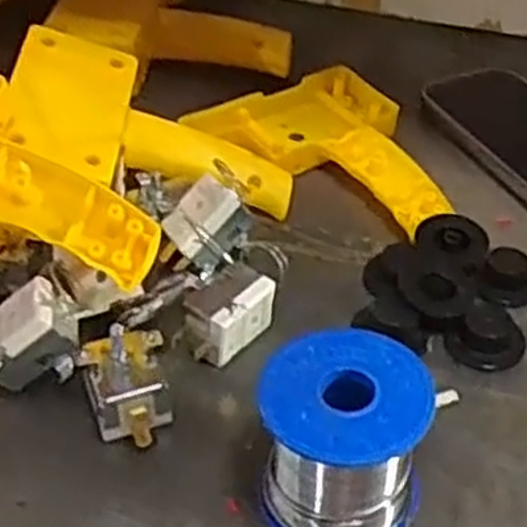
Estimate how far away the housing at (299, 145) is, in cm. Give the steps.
Edges: (226, 102), (452, 213)
Real span ≈ 15.4 cm
Span in the image = √((452 - 226)² + (213 - 102)²) = 252 px
Focal length ≈ 900 px
Distance from the camera = focal length × real span / span in the image = 900 × 15.4 / 252 = 55.0 cm
